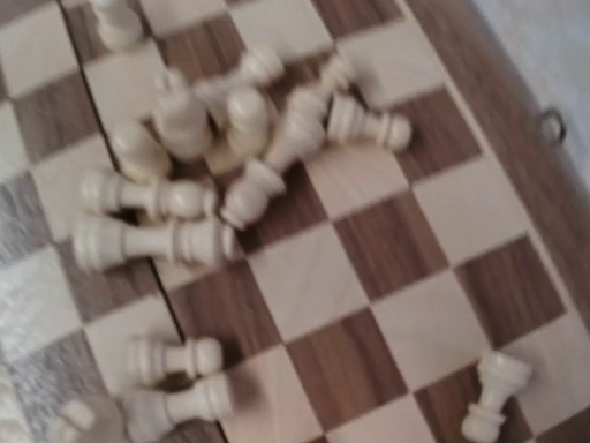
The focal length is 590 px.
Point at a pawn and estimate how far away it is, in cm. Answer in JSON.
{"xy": [502, 374], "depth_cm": 16.9}
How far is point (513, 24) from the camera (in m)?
0.24
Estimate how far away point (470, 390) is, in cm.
18.1
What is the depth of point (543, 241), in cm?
19.3
